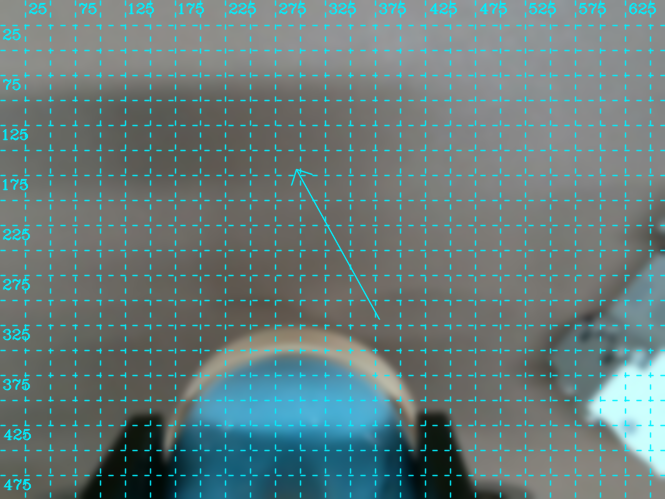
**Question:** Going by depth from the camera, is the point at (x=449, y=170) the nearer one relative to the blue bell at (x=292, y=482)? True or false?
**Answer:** False.

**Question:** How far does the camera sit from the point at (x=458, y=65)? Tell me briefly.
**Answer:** Approximately 19.1 cm.

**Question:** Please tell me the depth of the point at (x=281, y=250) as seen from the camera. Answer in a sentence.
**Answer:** I'd estimate 20.5 cm.

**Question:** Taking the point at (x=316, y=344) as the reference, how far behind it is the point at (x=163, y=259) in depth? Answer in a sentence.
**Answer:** Depth difference is 4.4 cm.

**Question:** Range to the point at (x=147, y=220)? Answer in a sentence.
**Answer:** It's 20.3 cm away.

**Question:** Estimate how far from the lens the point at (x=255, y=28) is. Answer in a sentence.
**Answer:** The depth is 19.0 cm.

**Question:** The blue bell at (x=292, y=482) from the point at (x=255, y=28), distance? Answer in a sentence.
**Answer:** It's about 12.2 cm.

